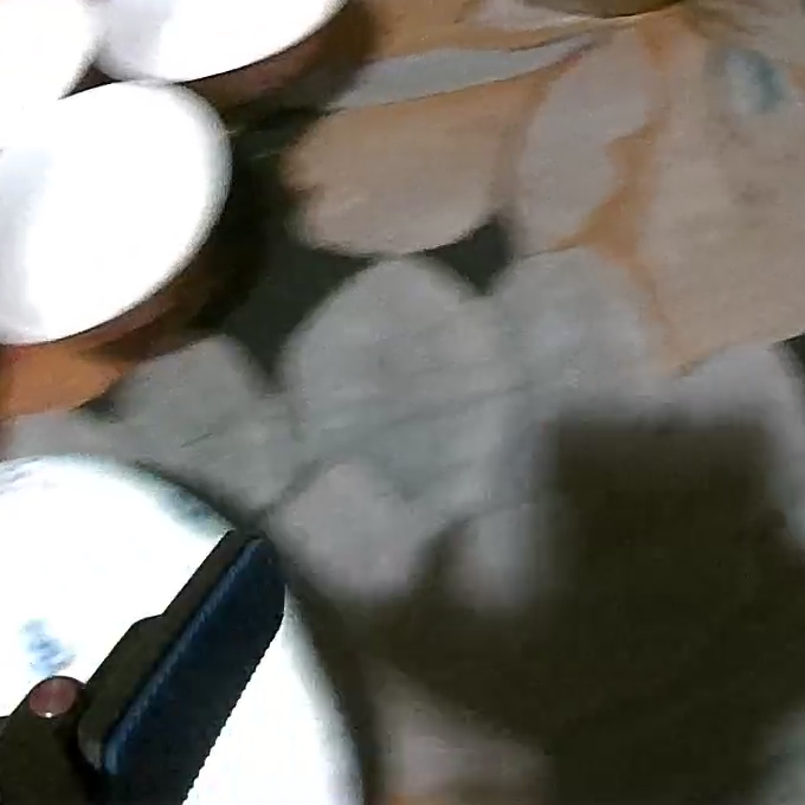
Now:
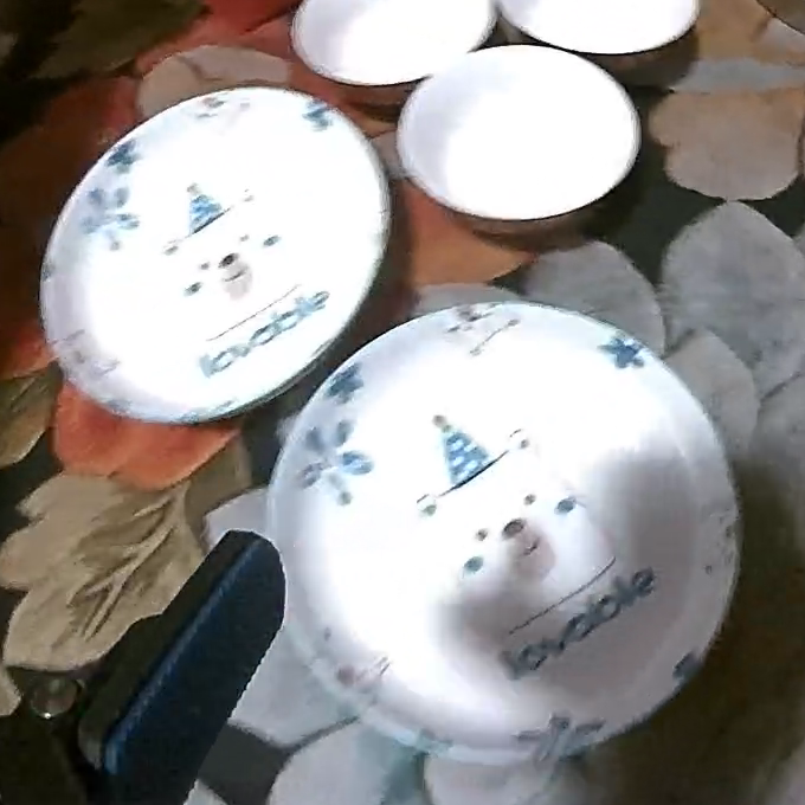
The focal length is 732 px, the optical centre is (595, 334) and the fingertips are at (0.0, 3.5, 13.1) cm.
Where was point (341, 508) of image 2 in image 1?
out of view
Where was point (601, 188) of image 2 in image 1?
[169, 271]
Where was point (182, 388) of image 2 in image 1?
out of view
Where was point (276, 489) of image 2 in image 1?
out of view
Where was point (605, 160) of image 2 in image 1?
[177, 229]
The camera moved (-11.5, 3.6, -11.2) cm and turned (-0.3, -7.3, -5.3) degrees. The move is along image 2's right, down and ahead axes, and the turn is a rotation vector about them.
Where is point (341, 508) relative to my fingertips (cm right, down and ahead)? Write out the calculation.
Match in image 1: out of view, so can't triangulate
Depth by eye: about 29.4 cm
Right of the camera: about -10.9 cm
Down from the camera: about 7.5 cm
Offset = (right, down, depth) - fingertips = (-10.9, 7.5, 29.4) - (0.0, 3.5, 13.1) = (-10.9, 4.0, 16.3) cm
Is that point where the fingertips would close? no
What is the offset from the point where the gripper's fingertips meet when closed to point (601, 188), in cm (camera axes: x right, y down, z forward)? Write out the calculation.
Match in image 1: (169, 271)
Lens distortion: too large to triangulate
Depth by eye: about 33.3 cm
Right of the camera = (x - centre x) * depth / focal length = (601 - 595) * 33.3 / 732 = 0.3 cm
Down from the camera = (y - centre y) * depth / focal length = (188 - 334) * 33.3 / 732 = -6.6 cm
Offset = (right, down, depth) - fingertips = (0.3, -6.6, 33.3) - (0.0, 3.5, 13.1) = (0.3, -10.1, 20.2) cm
Is that point where the fingertips would close? no
